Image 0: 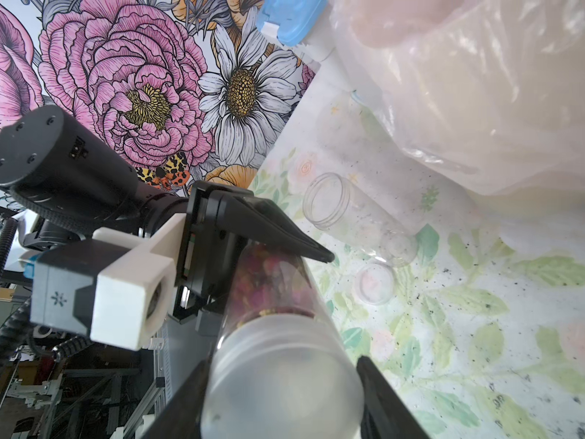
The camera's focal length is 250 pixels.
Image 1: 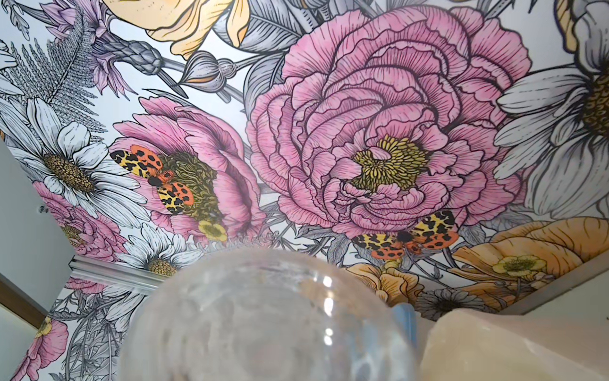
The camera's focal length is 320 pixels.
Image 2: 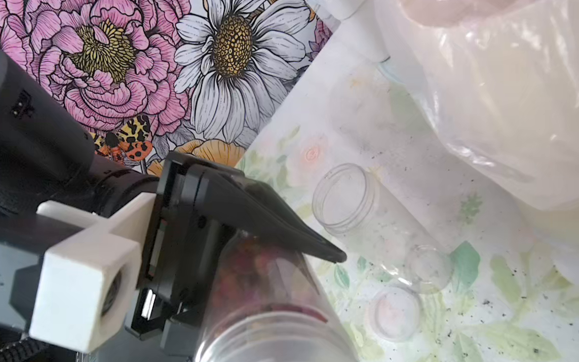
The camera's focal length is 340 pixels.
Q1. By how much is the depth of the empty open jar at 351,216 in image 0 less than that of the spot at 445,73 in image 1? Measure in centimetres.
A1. 10.8 centimetres

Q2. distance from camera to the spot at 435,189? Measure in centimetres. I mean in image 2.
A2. roughly 40.6 centimetres

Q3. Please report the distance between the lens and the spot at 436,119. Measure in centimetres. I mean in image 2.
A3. roughly 18.5 centimetres

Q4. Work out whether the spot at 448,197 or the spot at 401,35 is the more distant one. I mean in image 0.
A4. the spot at 448,197

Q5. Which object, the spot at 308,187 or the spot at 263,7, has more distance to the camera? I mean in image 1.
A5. the spot at 308,187

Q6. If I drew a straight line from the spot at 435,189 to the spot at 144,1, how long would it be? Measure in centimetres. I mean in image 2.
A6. roughly 52.7 centimetres

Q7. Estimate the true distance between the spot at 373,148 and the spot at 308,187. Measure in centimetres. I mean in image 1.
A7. roughly 11.0 centimetres

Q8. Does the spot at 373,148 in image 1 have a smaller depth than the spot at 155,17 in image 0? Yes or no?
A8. yes

